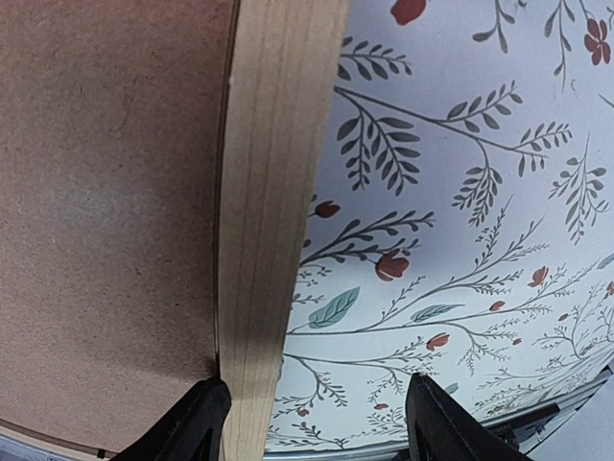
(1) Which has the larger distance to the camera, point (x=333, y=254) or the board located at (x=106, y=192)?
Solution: Point (x=333, y=254)
